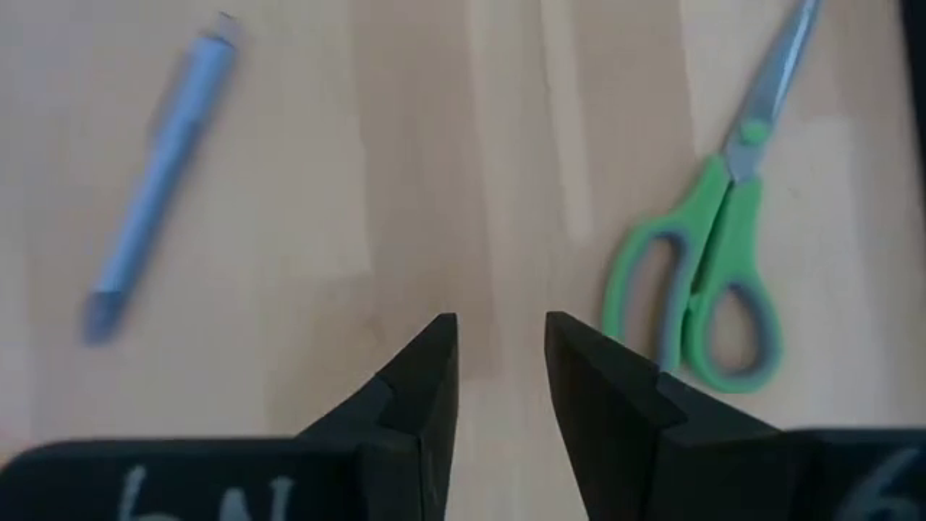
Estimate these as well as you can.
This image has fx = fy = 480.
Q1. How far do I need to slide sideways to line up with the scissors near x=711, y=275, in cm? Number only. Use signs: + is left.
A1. -9.0

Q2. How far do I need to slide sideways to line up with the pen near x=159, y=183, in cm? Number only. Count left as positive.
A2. 13.0

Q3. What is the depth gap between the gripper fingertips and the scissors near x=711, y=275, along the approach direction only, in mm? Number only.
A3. 82

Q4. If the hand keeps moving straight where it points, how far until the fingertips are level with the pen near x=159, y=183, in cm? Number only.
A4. 9.0

